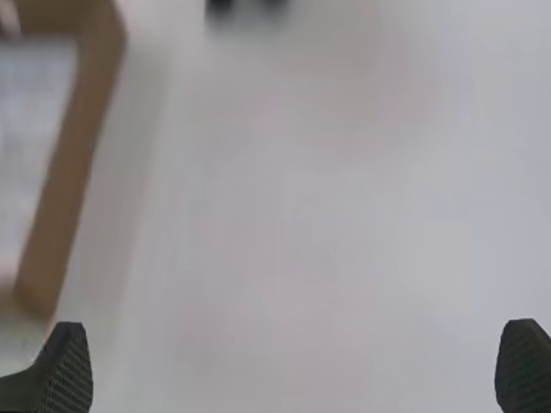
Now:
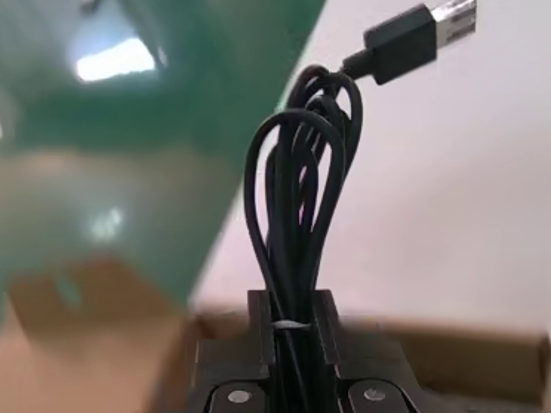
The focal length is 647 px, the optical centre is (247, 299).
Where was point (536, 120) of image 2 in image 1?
out of view
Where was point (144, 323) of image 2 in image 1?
out of view
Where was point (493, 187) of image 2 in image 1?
out of view
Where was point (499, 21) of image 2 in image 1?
out of view
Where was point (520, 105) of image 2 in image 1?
out of view
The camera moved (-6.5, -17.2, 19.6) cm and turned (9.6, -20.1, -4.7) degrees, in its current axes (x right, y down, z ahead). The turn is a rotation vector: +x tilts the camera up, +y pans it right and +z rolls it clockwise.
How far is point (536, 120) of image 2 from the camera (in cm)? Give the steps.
Same point in image 1: out of view, so can't triangulate
Estimated depth ≈ 42.6 cm
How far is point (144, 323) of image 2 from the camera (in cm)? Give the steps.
Same point in image 1: out of view, so can't triangulate
Estimated depth ≈ 41.2 cm
